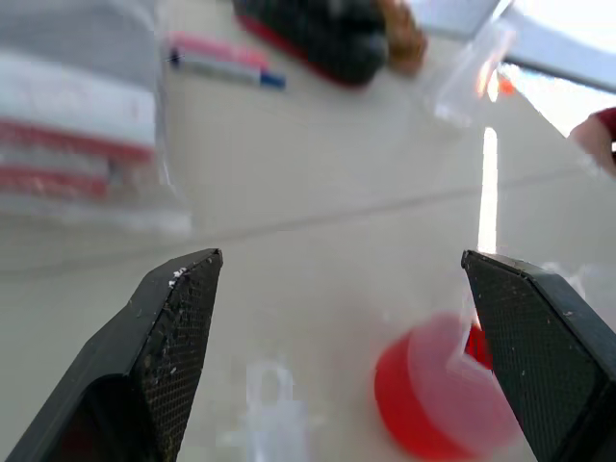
Which is farther out, point (x=165, y=442) or point (x=243, y=53)?
=> point (x=243, y=53)
Which is farther out, point (x=131, y=85) or point (x=29, y=117)?
=> point (x=131, y=85)
Find the real distance, not the image one, between point (x=131, y=85) and point (x=29, y=117).
=> 6.2 centimetres
depth from camera for point (x=504, y=297)
=> 8.3 centimetres
